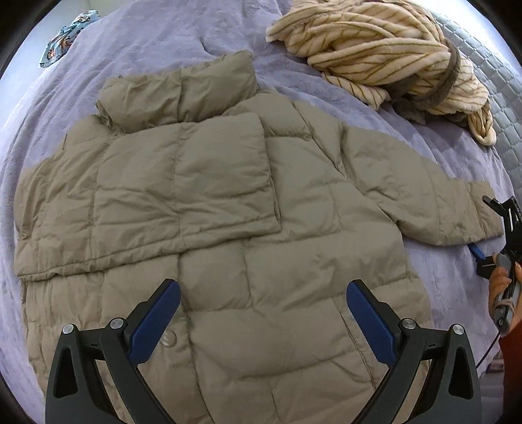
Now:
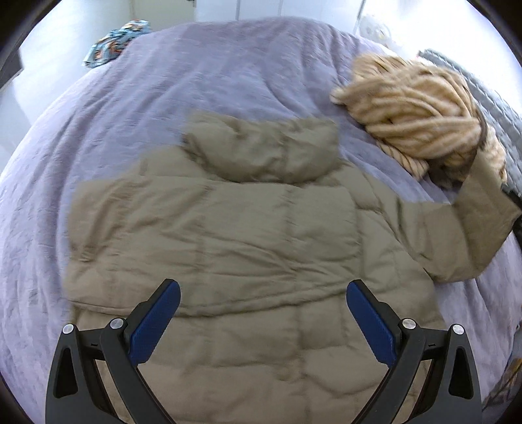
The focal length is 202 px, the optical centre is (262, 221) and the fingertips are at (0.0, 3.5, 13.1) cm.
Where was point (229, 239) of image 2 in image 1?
[113, 188]
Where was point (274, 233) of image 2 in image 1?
[155, 173]
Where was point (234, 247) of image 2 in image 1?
[116, 195]
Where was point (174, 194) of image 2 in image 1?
[77, 158]
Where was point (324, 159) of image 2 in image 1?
[228, 89]
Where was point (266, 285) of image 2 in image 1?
[143, 232]
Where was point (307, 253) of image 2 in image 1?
[192, 190]
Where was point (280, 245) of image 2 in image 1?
[158, 184]
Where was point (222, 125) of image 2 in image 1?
[126, 83]
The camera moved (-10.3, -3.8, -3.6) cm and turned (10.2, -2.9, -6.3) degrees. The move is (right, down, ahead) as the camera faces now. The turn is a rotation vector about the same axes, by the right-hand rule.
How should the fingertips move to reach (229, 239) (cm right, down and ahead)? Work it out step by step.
Same point in image 1: (113, 188)
Lens distortion: too large to triangulate
Estimated depth ≈ 20.7 cm
Right of the camera = (x - centre x) × depth / focal length = (229 - 262) × 20.7 / 202 = -3.4 cm
Down from the camera = (y - centre y) × depth / focal length = (239 - 221) × 20.7 / 202 = 1.8 cm
Offset = (right, down, depth) - fingertips = (-3.4, 1.8, 20.7) - (0.0, 3.5, 13.1) = (-3.4, -1.7, 7.6) cm
Between the fingers? no
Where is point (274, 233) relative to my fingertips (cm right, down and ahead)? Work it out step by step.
Same point in image 1: (155, 173)
Lens distortion: too large to triangulate
Estimated depth ≈ 21.7 cm
Right of the camera = (x - centre x) × depth / focal length = (274 - 262) × 21.7 / 202 = 1.3 cm
Down from the camera = (y - centre y) × depth / focal length = (233 - 221) × 21.7 / 202 = 1.3 cm
Offset = (right, down, depth) - fingertips = (1.3, 1.3, 21.7) - (0.0, 3.5, 13.1) = (1.3, -2.2, 8.6) cm
Between the fingers? no
